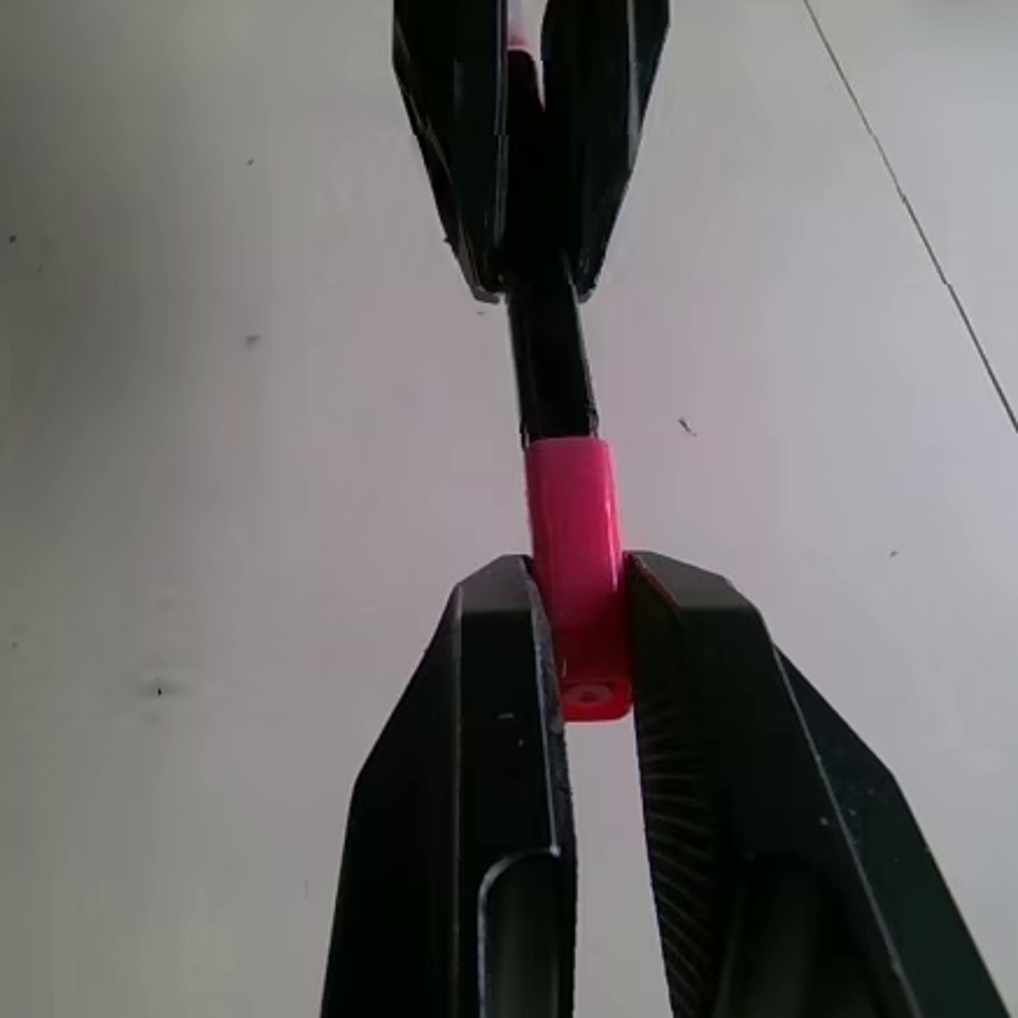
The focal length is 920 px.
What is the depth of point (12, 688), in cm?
17.1
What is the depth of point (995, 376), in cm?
27.3
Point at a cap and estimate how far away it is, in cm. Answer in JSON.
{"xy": [571, 548], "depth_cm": 9.7}
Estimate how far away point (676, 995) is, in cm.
7.3
